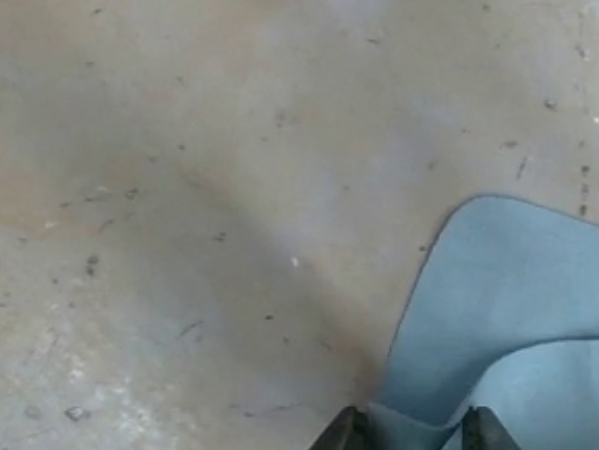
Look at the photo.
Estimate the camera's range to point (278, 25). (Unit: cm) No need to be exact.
13
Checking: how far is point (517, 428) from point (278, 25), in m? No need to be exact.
0.08
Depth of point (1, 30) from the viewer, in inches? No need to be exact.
5
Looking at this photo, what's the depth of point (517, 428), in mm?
145
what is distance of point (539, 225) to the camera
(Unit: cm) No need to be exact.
14
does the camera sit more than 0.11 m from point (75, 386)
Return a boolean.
true
